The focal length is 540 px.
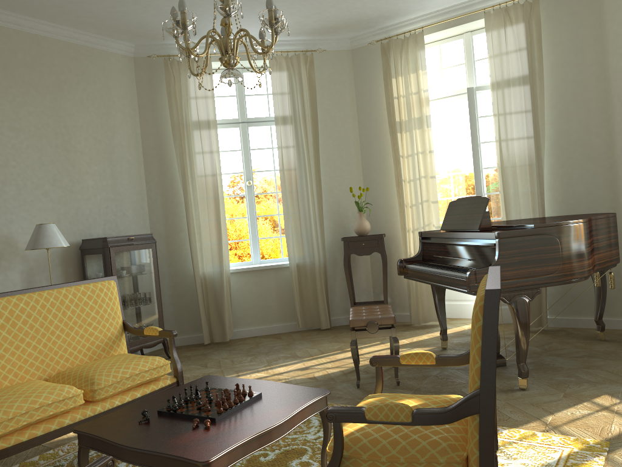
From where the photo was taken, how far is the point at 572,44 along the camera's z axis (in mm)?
5450

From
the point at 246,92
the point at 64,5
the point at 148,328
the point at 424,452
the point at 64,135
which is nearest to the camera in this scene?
the point at 424,452

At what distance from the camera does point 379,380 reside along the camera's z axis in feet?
8.12

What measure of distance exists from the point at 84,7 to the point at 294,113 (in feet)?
8.27

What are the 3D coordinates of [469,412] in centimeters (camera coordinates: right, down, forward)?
(51, 57, 171)

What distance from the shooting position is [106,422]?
2.53 metres

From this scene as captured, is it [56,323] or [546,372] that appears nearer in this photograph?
[56,323]

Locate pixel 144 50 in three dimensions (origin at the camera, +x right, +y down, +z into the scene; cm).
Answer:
(-197, -217, 638)

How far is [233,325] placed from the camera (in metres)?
6.64

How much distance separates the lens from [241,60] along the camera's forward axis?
261 inches

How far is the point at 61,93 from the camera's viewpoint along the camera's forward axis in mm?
5636

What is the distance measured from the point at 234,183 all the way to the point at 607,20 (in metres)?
4.46

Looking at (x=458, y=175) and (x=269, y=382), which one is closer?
(x=269, y=382)

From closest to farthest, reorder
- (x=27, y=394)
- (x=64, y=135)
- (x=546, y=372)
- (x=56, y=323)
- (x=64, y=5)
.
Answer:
(x=27, y=394) → (x=56, y=323) → (x=546, y=372) → (x=64, y=5) → (x=64, y=135)

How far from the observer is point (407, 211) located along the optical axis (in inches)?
252

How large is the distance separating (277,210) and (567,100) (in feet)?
11.7

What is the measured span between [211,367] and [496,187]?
3.67m

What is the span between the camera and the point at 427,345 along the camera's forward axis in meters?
5.42

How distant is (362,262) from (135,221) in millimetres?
2836

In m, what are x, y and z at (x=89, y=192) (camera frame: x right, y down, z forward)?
(-2.40, -0.44, 5.83)

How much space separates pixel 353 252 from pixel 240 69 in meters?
2.76

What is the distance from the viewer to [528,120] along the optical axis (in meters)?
5.56

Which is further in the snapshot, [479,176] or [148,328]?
[479,176]
